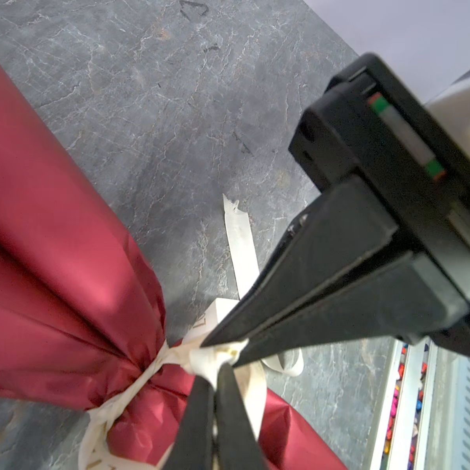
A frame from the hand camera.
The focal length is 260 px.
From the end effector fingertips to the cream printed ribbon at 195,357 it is 0.4 in.
